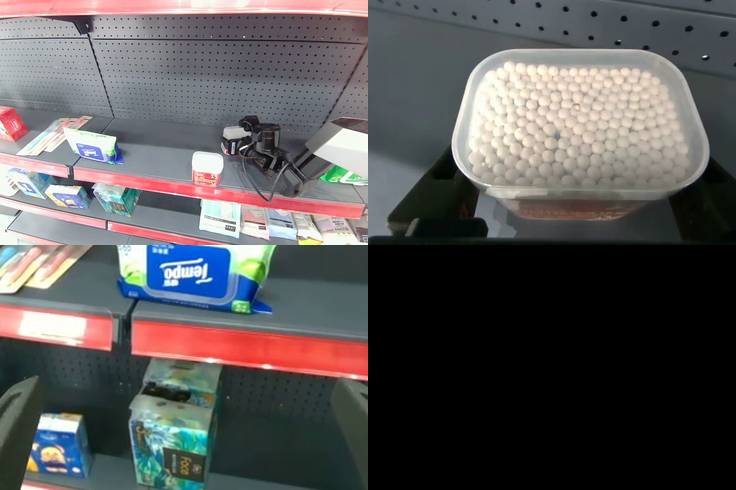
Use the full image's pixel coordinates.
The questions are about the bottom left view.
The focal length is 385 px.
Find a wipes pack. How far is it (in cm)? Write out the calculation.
Location: (204, 261)
Edge pixels: (116, 247), (270, 262)
Size in pixels = sqrt((270 - 116)**2 + (262 - 247)**2) = 155 px
True size ~ 17.0 cm
Depth = focal length * true size / size in pixels = 385 * 17.0 / 155 = 42.2 cm
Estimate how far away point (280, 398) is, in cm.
83.9
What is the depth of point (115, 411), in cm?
88.0
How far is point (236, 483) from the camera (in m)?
0.758
